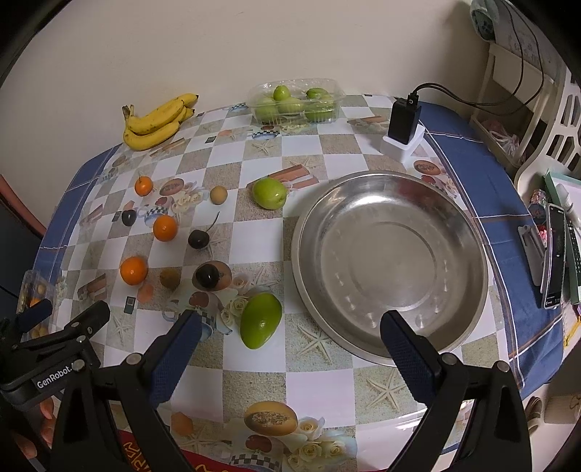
what's the gap in depth from the point at (x=292, y=344) to the point at (x=154, y=206)
Measure in centimeters.
around 11.8 cm
Report the point-to-point distance between the point at (x=436, y=204) and the point at (x=154, y=206). Measure in centimeters.
around 44.0 cm
Give me the range from the camera to the point at (x=436, y=204). Measure in centimeters.
around 25.0 cm
Checking: how far is the point at (x=167, y=86) from my camera right now in centimeters?
around 39.5 cm
